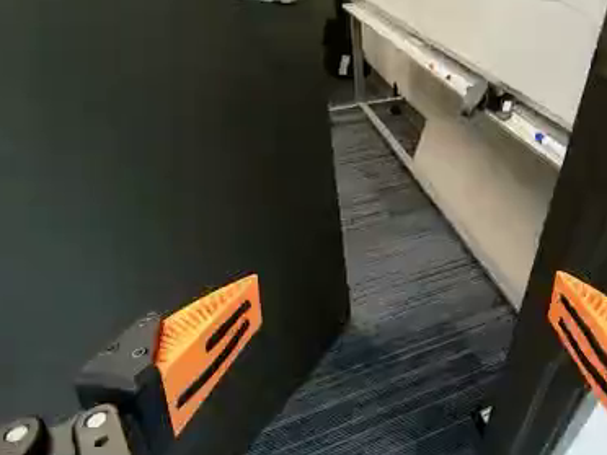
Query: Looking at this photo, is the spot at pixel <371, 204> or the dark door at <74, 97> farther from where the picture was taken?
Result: the spot at pixel <371, 204>
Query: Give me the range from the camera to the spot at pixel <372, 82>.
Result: approx. 271.6 centimeters
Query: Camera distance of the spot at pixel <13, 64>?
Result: approx. 46.7 centimeters
